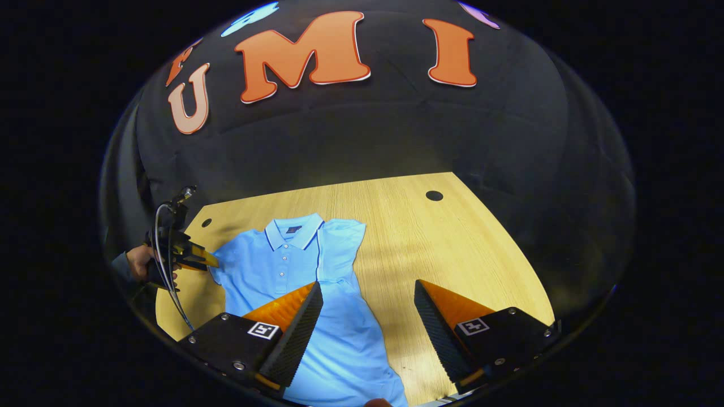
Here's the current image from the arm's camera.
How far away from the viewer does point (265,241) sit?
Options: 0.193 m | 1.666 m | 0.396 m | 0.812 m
0.396 m
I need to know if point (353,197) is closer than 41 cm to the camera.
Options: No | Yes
No
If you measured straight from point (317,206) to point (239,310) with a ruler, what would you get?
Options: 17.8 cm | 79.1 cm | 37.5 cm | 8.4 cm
37.5 cm
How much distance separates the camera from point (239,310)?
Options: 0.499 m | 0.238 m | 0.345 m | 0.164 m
0.238 m
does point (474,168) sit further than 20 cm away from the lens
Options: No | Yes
Yes
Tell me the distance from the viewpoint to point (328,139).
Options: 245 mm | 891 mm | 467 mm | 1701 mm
467 mm
